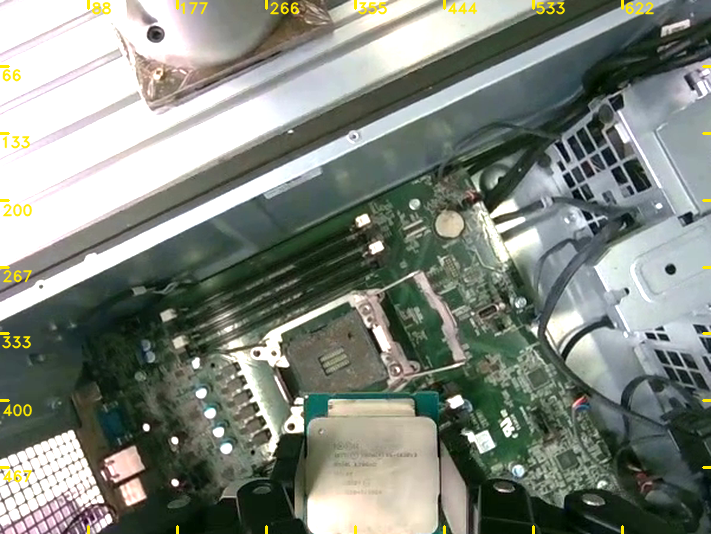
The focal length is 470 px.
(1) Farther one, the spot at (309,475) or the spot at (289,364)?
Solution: spot at (289,364)
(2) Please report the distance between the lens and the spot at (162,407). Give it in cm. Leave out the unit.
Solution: 32.3
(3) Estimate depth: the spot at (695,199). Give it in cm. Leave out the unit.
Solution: 25.5
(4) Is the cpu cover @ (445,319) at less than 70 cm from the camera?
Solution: yes
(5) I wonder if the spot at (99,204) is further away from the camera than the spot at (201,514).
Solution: yes
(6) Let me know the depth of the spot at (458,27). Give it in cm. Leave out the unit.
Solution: 37.1
